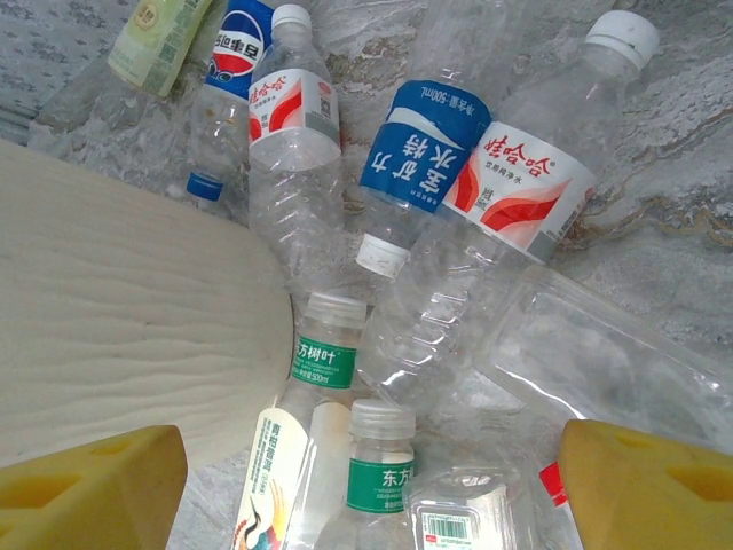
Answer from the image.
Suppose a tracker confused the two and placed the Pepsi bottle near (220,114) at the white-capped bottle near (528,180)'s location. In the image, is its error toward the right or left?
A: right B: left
A

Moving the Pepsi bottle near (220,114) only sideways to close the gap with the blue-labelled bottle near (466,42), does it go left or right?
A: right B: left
A

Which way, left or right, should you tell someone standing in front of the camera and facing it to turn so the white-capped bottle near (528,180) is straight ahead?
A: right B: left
B

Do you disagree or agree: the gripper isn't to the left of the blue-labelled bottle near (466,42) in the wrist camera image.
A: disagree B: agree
A

